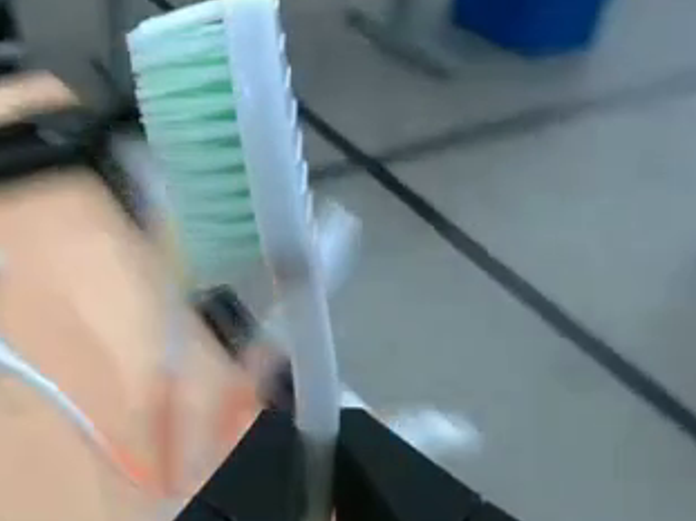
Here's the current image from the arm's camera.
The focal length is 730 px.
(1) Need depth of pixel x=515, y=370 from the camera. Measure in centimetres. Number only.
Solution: 162.0
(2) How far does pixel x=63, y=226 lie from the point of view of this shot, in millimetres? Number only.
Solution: 496
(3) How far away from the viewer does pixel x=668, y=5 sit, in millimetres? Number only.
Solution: 3593
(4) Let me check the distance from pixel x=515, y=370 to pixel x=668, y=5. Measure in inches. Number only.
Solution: 104.1
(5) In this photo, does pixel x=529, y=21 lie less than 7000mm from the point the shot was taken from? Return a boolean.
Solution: True
